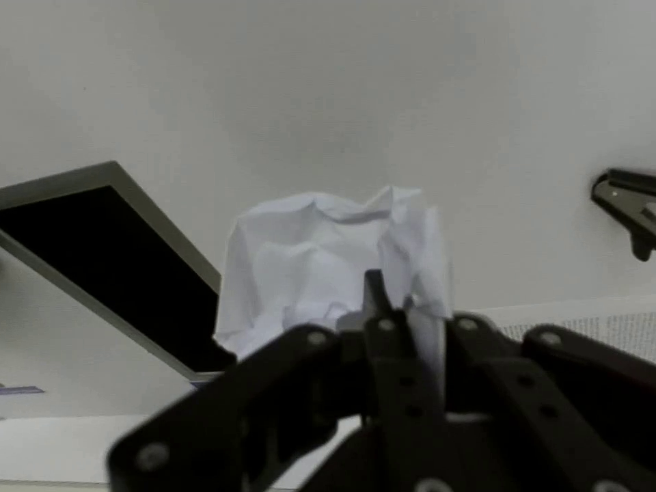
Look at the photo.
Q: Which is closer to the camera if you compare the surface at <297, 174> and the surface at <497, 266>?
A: surface at <297, 174>
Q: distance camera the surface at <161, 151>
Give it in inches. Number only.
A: 11.6
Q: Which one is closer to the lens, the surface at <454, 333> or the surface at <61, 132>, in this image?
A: surface at <454, 333>
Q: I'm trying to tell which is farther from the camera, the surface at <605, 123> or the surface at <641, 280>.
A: surface at <641, 280>
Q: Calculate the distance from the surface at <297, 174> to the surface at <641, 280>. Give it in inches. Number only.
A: 9.6
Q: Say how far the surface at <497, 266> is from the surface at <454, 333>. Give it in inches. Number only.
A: 9.4
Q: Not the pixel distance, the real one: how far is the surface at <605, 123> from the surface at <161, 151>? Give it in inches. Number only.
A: 9.5
